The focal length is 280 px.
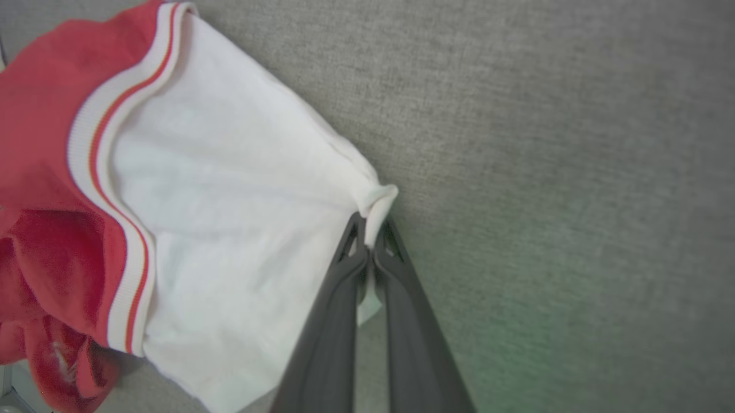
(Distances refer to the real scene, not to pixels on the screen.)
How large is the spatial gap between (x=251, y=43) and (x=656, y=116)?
0.433ft

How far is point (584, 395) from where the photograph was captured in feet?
0.287

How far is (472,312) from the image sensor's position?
92mm

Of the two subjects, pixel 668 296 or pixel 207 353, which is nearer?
pixel 668 296

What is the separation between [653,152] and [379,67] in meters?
0.086

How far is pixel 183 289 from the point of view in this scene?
0.390 ft

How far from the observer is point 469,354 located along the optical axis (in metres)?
0.094

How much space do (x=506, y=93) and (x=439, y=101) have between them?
20mm

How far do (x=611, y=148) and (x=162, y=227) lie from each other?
0.164 metres

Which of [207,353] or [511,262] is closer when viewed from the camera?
[511,262]

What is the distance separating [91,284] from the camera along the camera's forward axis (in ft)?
0.408

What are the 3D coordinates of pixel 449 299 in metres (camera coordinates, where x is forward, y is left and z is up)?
(0.093, -0.028, -0.032)

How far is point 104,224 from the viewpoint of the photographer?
0.121 metres

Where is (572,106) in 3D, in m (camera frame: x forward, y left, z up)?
(0.081, -0.061, 0.029)

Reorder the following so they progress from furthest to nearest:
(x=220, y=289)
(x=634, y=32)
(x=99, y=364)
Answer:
(x=99, y=364), (x=220, y=289), (x=634, y=32)

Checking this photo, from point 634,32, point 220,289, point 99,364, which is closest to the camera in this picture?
point 634,32

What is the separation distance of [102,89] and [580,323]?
19.0 cm

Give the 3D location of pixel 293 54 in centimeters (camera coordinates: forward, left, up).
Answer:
(9.8, 2.6, 5.3)

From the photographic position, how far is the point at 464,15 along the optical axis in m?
0.086

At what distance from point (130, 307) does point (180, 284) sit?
2.9 cm

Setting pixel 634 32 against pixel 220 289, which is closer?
pixel 634 32

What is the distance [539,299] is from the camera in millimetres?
87

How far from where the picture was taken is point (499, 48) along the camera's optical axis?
0.084m
